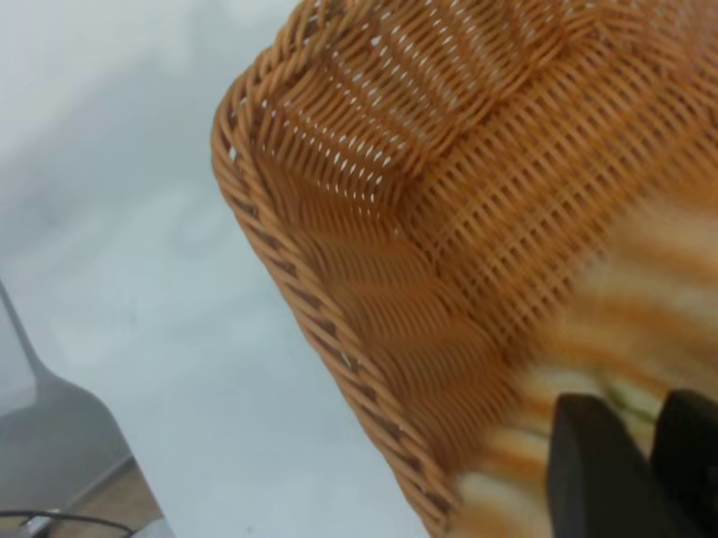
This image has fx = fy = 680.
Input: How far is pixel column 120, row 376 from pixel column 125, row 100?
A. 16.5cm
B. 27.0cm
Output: A
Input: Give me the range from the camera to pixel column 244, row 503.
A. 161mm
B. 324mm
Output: B
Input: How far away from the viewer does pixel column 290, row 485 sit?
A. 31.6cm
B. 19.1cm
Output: A
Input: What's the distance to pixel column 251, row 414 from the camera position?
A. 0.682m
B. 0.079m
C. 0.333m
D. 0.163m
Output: C
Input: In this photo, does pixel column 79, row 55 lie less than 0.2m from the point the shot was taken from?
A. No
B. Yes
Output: A
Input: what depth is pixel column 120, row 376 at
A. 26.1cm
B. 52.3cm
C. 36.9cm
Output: C
